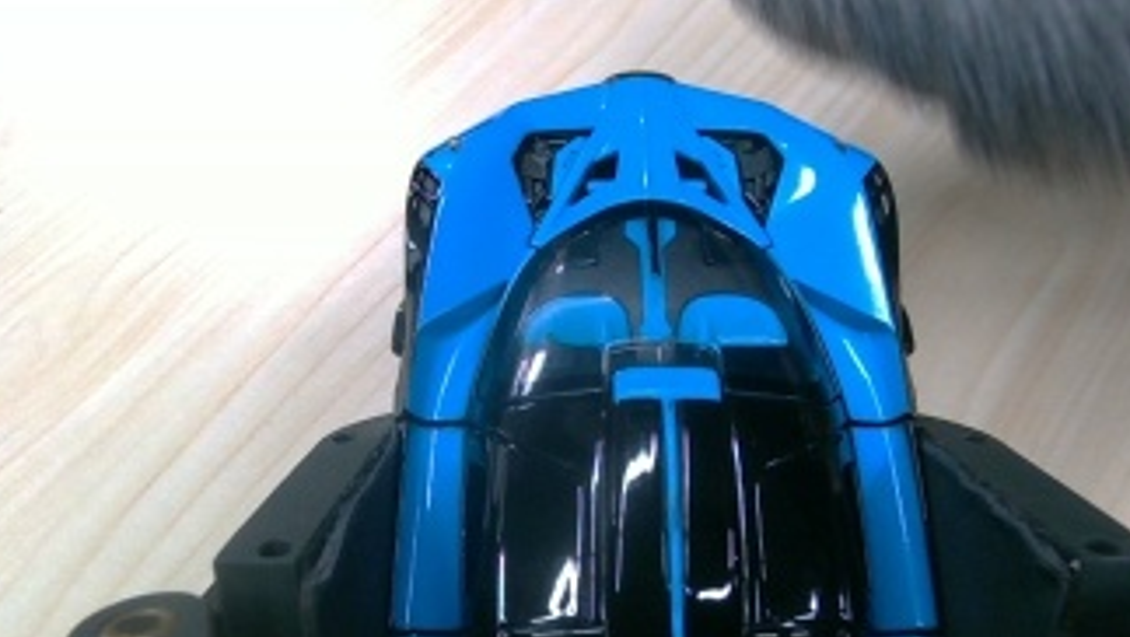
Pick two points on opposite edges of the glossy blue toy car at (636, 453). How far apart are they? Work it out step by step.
Actual size ~ 5.5 cm
Edge pixels: (404, 453), (914, 453)
Apparent size = 914 - 404 = 510 px
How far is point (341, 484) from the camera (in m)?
0.073
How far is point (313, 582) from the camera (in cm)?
6.2
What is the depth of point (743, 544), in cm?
7.4
